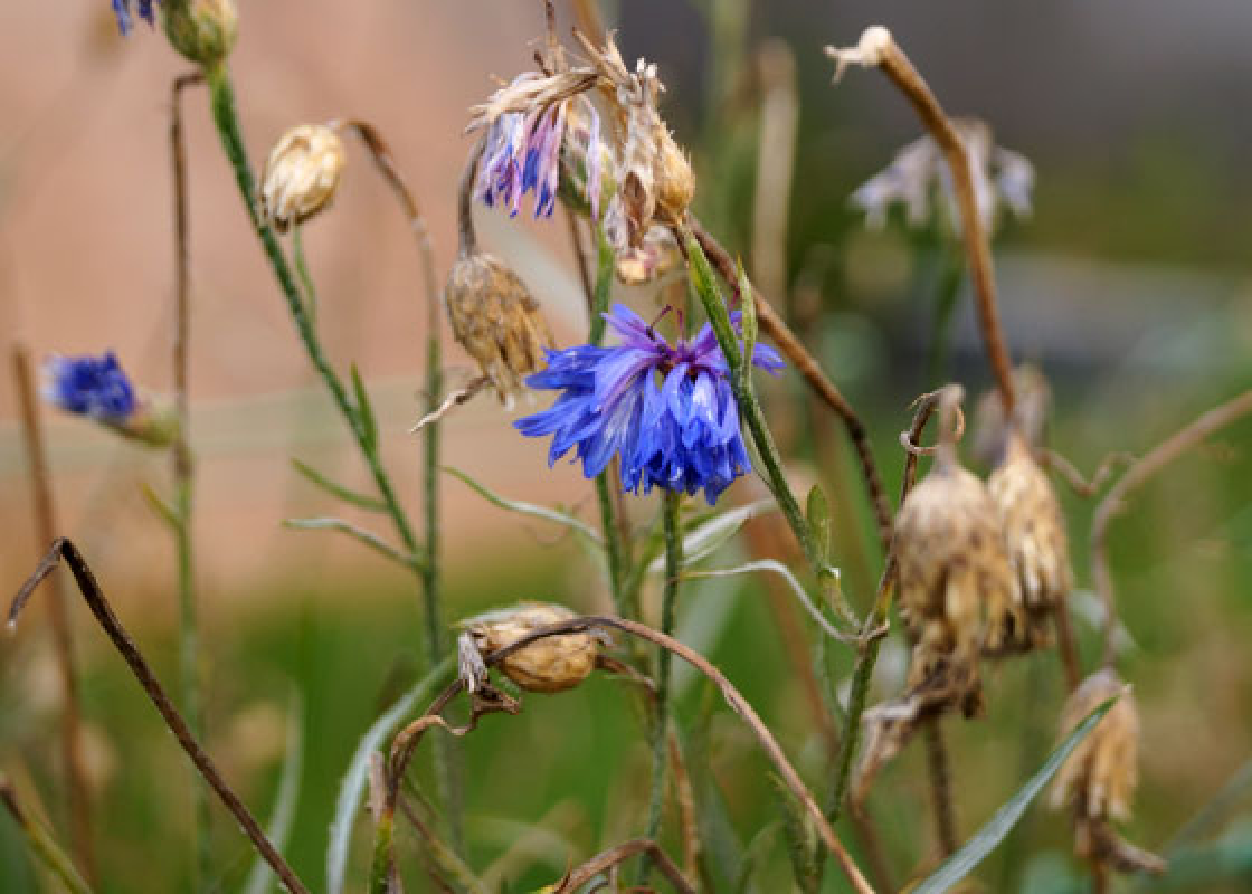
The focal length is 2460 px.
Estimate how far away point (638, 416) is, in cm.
33.6
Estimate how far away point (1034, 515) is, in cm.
37.7
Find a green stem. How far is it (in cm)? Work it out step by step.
Location: (307, 331)
Opposite edges: (209, 72), (441, 653)
Size in the image = sqrt((441 - 209)**2 + (653 - 72)**2) = 626 px
Real size ~ 9.5 cm
Distance = focal length * real size / size in the image = 2460 * 9.5 / 626 = 37.3 cm
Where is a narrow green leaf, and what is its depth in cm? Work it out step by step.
Location: (790, 582)
Opposite edges: (683, 573), (855, 635)
Size in the image = sqrt((855 - 683)**2 + (635 - 573)**2) = 183 px
Real size ~ 2.6 cm
Distance = focal length * real size / size in the image = 2460 * 2.6 / 183 = 35.0 cm
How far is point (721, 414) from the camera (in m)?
0.328
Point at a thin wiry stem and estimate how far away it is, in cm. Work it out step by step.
Location: (184, 468)
Opposite edges: (177, 79), (197, 883)
Size in the image = sqrt((197 - 177)**2 + (883 - 79)**2) = 804 px
Real size ~ 14.0 cm
Distance = focal length * real size / size in the image = 2460 * 14.0 / 804 = 42.8 cm
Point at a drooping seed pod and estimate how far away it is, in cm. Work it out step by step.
Location: (953, 579)
Opposite edges: (946, 445), (966, 714)
Size in the image = sqrt((966 - 946)**2 + (714 - 445)**2) = 270 px
Real size ~ 3.5 cm
Distance = focal length * real size / size in the image = 2460 * 3.5 / 270 = 31.9 cm
